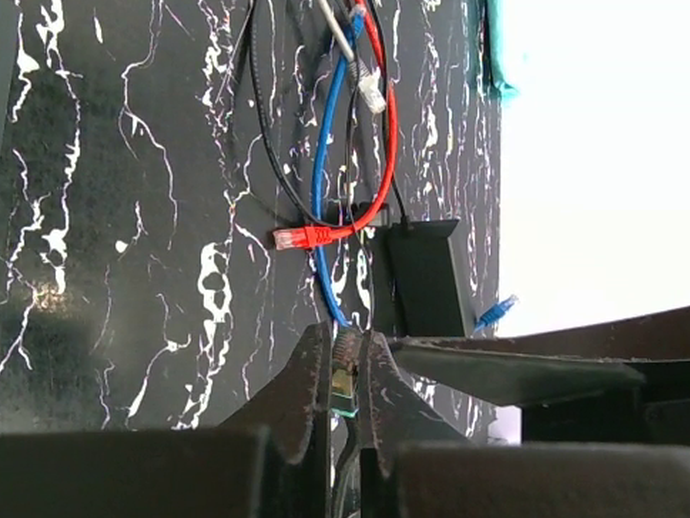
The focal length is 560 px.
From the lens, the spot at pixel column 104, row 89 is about 25cm away.
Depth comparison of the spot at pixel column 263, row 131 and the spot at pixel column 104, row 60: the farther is the spot at pixel column 263, row 131.
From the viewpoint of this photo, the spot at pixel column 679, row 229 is 73cm away.
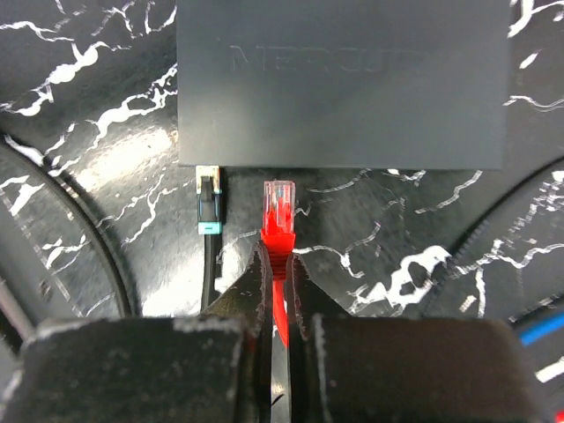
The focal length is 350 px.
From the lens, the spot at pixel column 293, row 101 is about 16cm away.
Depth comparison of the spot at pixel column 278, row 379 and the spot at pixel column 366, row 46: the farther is the spot at pixel column 278, row 379.
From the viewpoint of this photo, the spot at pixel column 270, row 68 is 16cm away.
